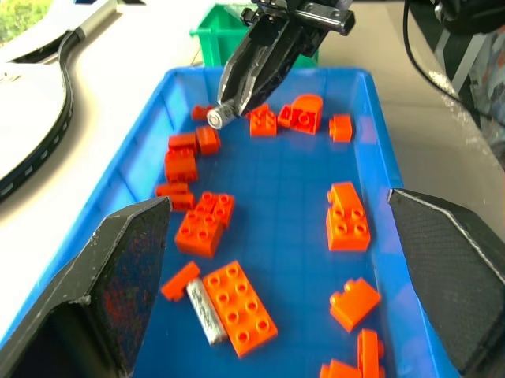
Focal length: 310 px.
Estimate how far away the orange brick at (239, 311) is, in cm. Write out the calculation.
Real span ≈ 6.2 cm
Endpoints: (216, 270), (259, 345)
Apparent span = sqrt((259 - 216)^2 + (345 - 270)^2) = 86 px
Distance from the camera = focal length * real span / apparent span = 310 * 6.2 / 86 = 22.3 cm
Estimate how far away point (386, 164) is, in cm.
23.9
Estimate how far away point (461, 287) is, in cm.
6.6
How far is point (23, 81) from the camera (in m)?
0.464
